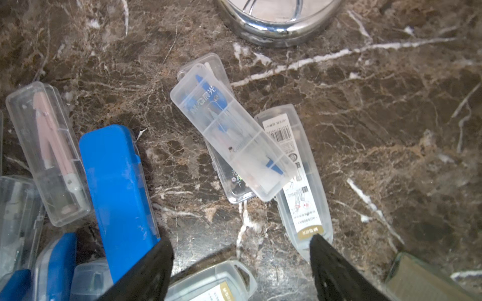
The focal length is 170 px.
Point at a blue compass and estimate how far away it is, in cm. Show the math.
Position in the image: (229, 130)
Opposite edges: (177, 83), (275, 194)
Apparent size = sqrt((275 - 177)^2 + (194 - 83)^2) = 148 px
True size ≈ 12.4 cm
Distance = focal length * true size / apparent size = 170 * 12.4 / 148 = 14.2 cm
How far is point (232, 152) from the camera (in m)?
0.145
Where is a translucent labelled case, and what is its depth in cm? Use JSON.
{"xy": [299, 182], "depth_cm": 15.8}
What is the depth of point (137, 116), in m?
0.184
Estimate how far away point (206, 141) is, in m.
0.176
